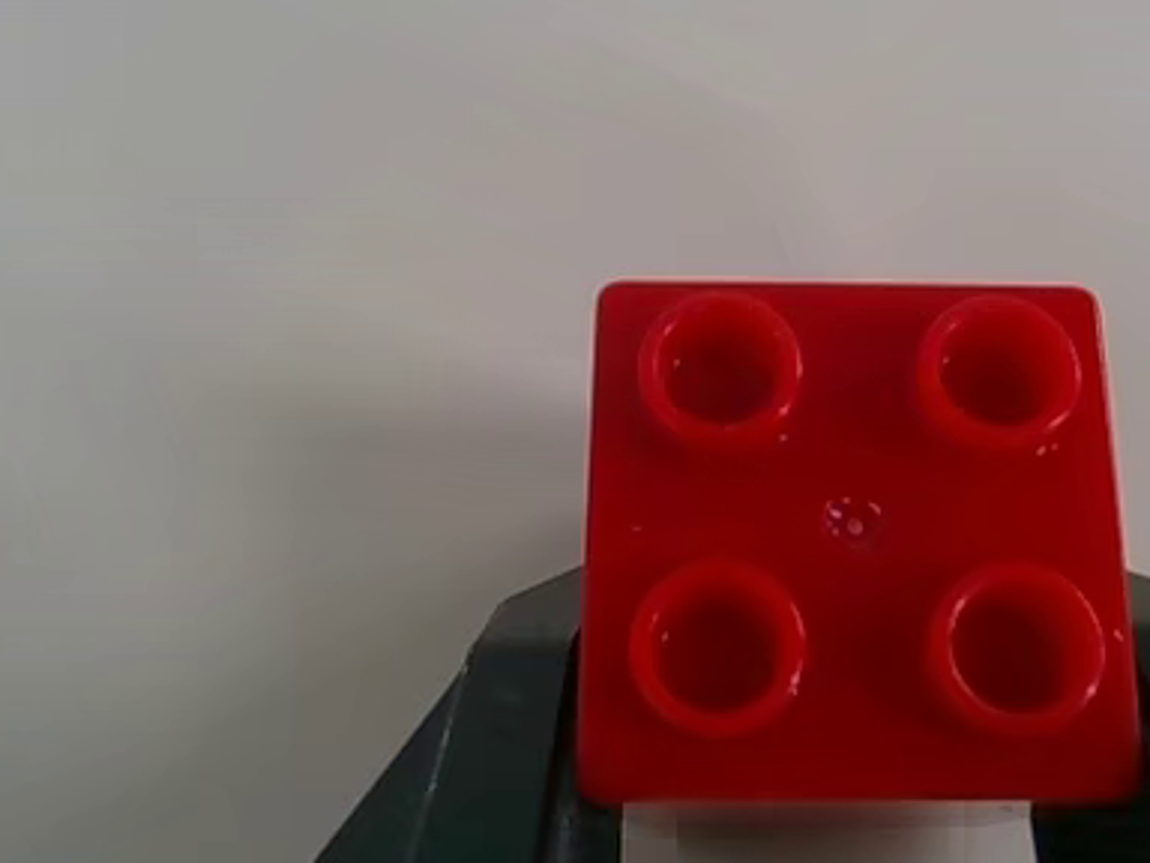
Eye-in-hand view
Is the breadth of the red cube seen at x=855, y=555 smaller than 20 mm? no
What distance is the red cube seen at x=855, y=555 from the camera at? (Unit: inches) roughly 2.8 in
